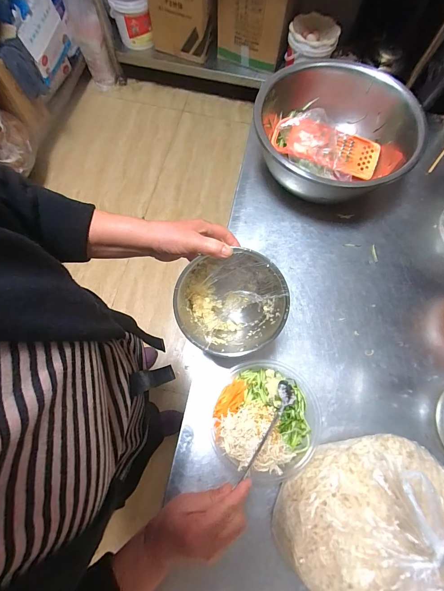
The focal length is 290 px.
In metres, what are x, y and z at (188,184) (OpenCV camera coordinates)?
(-0.192, -0.638, 1.658)

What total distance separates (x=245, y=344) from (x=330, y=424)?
22.1cm

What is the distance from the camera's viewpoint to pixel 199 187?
165.0 centimetres

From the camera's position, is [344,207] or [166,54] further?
[166,54]

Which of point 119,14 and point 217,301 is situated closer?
point 217,301

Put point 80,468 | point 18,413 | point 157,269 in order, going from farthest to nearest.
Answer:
point 157,269
point 80,468
point 18,413

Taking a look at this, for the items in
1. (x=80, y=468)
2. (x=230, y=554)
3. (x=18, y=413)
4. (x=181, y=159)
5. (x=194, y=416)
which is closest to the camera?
(x=18, y=413)

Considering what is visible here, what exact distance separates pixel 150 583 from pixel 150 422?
73.2 cm

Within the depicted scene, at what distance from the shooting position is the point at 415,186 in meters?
0.673

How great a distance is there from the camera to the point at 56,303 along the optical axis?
0.243 metres

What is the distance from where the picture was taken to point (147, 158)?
167.3cm

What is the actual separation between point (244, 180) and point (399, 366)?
497 mm

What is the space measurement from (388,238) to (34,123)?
1.635m

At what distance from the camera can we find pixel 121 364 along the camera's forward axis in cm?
35.4

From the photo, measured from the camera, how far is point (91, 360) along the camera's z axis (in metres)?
0.273

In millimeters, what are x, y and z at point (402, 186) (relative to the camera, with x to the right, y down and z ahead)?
(423, -255, 672)

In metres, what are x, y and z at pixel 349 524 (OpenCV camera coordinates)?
(0.161, 0.290, 0.359)

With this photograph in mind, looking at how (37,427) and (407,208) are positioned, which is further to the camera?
(407,208)

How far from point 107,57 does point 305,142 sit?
175.6cm

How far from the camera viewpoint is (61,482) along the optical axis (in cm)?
21.8

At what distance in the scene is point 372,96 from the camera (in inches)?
25.19

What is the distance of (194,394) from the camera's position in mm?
1239

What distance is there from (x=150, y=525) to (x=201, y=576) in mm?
174
